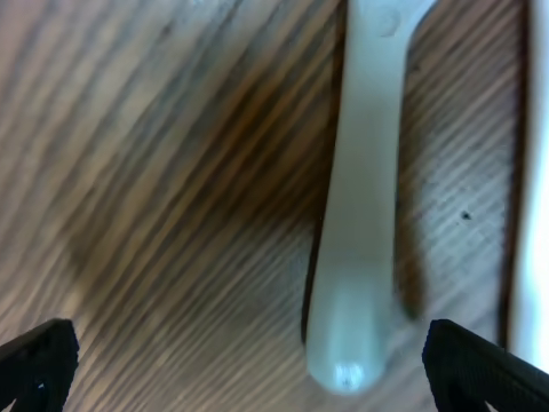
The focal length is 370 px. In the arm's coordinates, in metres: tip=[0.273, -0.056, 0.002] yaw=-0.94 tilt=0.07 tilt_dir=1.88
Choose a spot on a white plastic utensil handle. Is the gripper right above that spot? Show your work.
White plastic utensil handle: at (353, 275)
Where the gripper would land: (247, 309)
Error right in the image ≈ 0.029 m
Error up in the image ≈ 0.014 m
Image right, in the arm's axes = (cos(yaw), sin(yaw)) = (cos(-0.94), sin(-0.94)) = (0.590, -0.808)
Image up, in the arm's axes = (-sin(yaw), cos(yaw)) = (0.808, 0.590)
Move = error right · image right + error up · image up = 0.029 · (0.590, -0.808) + 0.014 · (0.808, 0.590) = (0.028, -0.015) m
Target = tip + move = (0.273, -0.056) + (0.028, -0.015) = (0.301, -0.071) m
Length of the move = √(0.028² + (-0.015)²) = 0.032 m
Lined up (within 0.02 m)? 0.032 ≥ 0.02, so no
